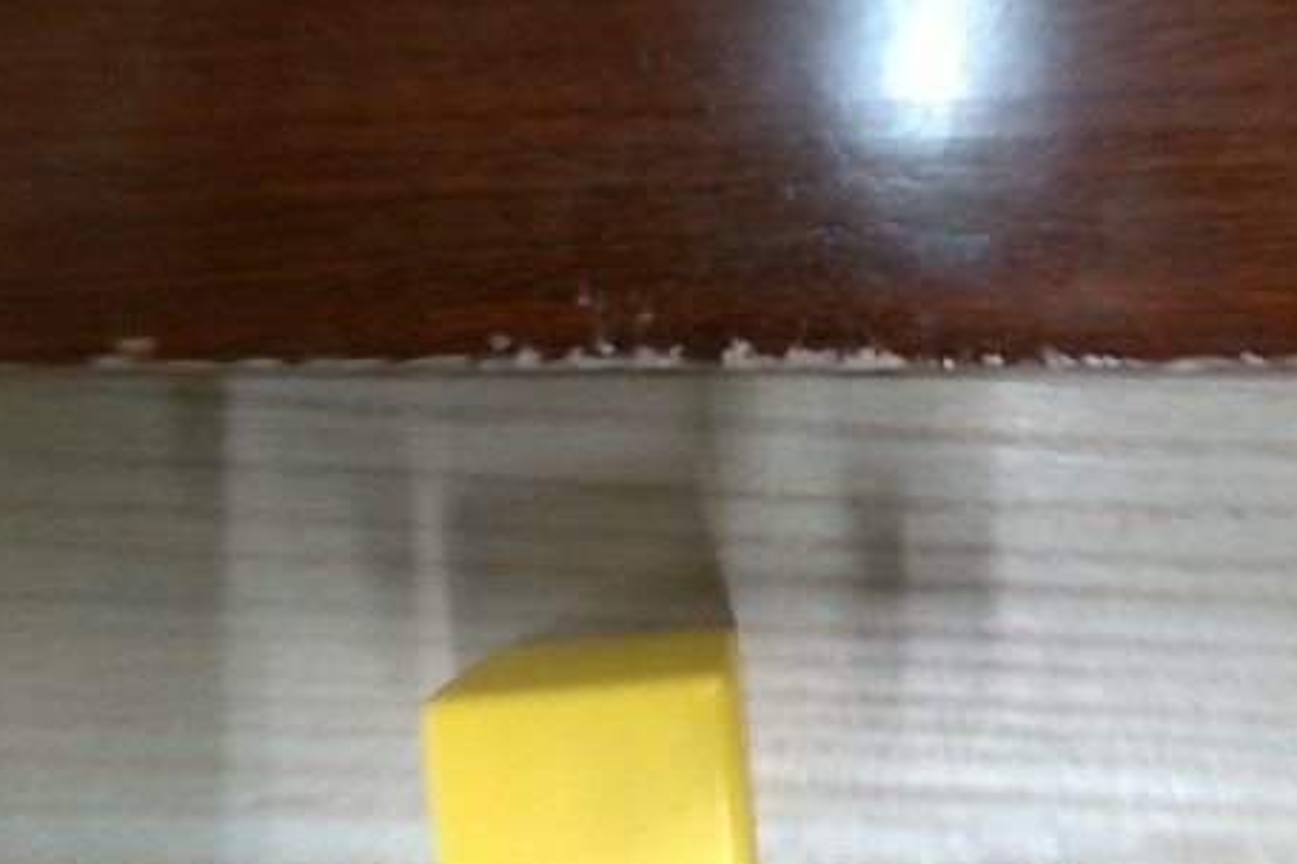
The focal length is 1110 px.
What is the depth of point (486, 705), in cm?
15.6
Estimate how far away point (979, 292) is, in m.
0.129
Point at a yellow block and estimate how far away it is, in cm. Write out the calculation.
Position in the image: (591, 816)
Endpoints: (433, 834), (750, 802)
Span in the image = sqrt((750 - 433)^2 + (834 - 802)^2) = 319 px
Actual span ≈ 4.6 cm
Distance = focal length * actual span / span in the image = 1110 * 4.6 / 319 = 16.0 cm
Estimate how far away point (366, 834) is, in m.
0.220
